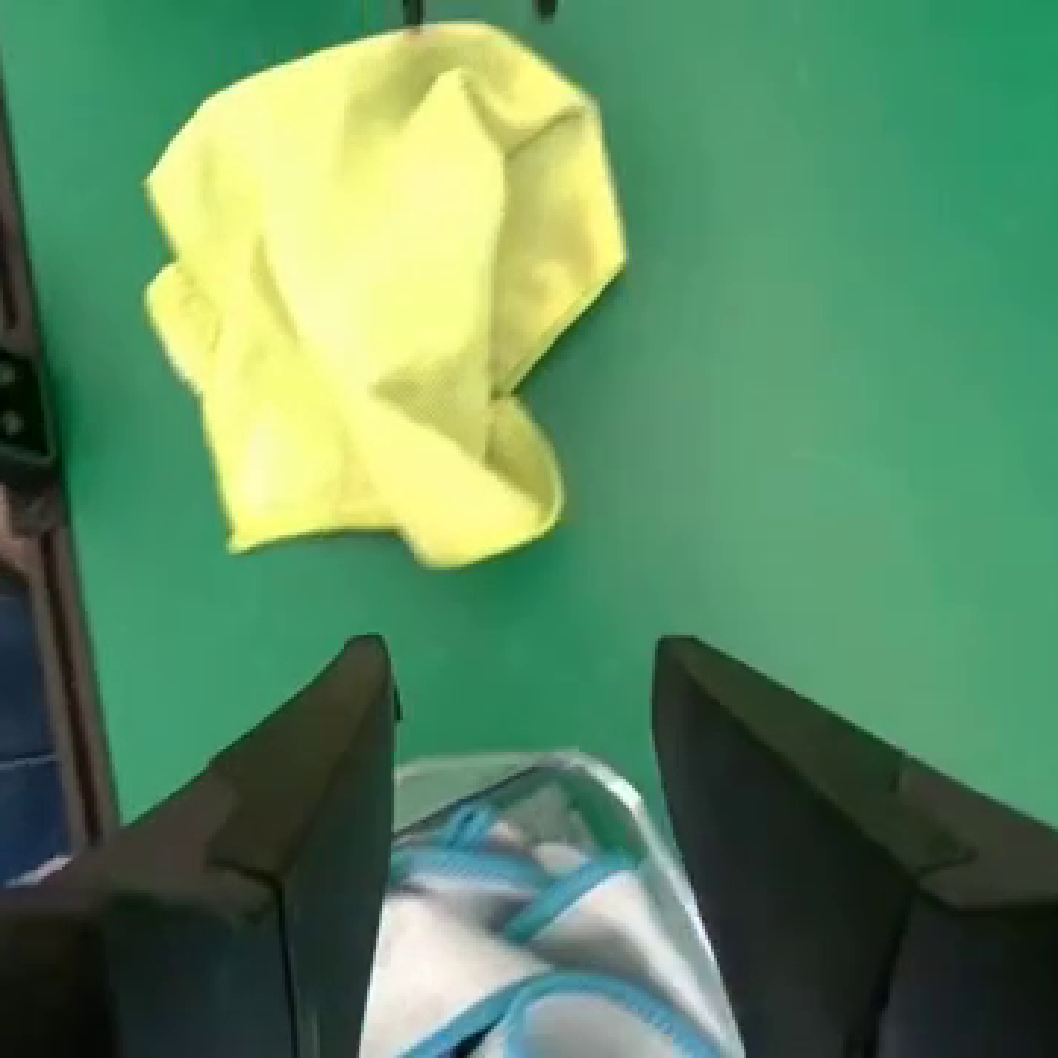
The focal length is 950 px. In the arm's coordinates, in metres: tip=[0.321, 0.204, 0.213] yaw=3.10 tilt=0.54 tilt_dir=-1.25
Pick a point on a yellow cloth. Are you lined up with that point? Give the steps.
Yellow cloth: pixel (383, 189)
Going straight down, the gripper lands at: (602, 674)
Error right in the picture ≈ -0.059 m
Error up in the picture ≈ 0.148 m
Picture right, in the arm's axes = (cos(yaw), sin(yaw)) = (cos(3.10), sin(3.10)) = (-0.999, 0.042)
Picture up, in the arm's axes = (-sin(yaw), cos(yaw)) = (-0.042, -0.999)
Move = error right · picture right + error up · picture up = -0.059 · (-0.999, 0.042) + 0.148 · (-0.042, -0.999) = (0.053, -0.150) m
Goal = tip + move = (0.321, 0.204) + (0.053, -0.150) = (0.374, 0.054) m
Distance to move = √(0.053² + (-0.150)²) = 0.159 m
Lined up (within 0.02 m)? 0.159 ≥ 0.02, so no
